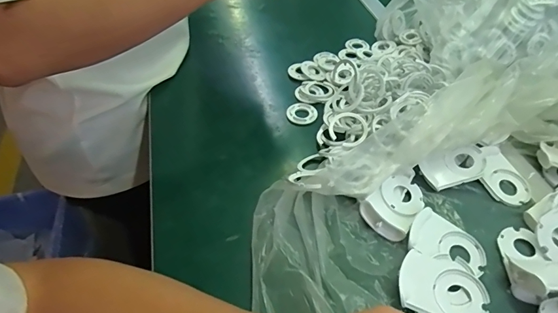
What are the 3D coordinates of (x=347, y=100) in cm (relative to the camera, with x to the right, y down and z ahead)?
(10.2, -8.3, 52.9)

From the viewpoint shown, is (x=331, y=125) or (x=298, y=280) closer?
(x=298, y=280)

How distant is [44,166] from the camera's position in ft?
1.937

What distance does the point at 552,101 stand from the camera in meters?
0.442

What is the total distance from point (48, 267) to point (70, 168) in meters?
0.276

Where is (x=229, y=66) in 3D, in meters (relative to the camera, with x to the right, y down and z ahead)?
(-0.081, -0.152, 0.626)

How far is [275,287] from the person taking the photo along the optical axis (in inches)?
14.43

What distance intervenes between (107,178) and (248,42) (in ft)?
1.078

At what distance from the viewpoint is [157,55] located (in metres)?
0.599

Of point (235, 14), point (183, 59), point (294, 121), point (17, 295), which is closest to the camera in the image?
point (17, 295)

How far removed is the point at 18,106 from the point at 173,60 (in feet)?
0.727

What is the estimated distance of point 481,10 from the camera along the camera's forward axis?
55.7cm

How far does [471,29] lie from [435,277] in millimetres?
406

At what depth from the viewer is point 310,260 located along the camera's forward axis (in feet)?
1.264

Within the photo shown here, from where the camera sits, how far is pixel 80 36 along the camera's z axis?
35.5 centimetres

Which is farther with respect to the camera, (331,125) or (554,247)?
(331,125)

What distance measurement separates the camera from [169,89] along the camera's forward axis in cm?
58.6

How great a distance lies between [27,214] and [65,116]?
2.560 feet

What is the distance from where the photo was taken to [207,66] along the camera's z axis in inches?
24.58

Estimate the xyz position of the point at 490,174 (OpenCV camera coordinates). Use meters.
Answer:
(0.277, 0.023, 0.457)

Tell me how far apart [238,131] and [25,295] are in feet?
0.994

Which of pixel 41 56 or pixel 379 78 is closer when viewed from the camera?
pixel 41 56

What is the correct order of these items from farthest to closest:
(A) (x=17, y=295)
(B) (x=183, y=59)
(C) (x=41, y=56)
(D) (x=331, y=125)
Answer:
(B) (x=183, y=59), (D) (x=331, y=125), (C) (x=41, y=56), (A) (x=17, y=295)
